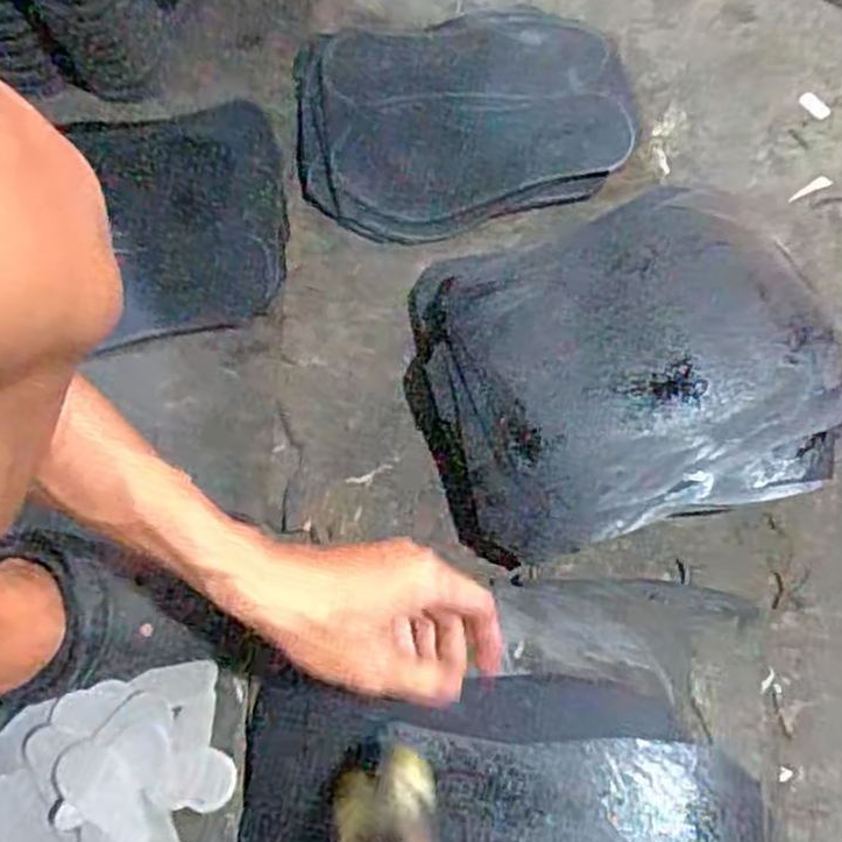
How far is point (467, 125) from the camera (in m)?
0.680
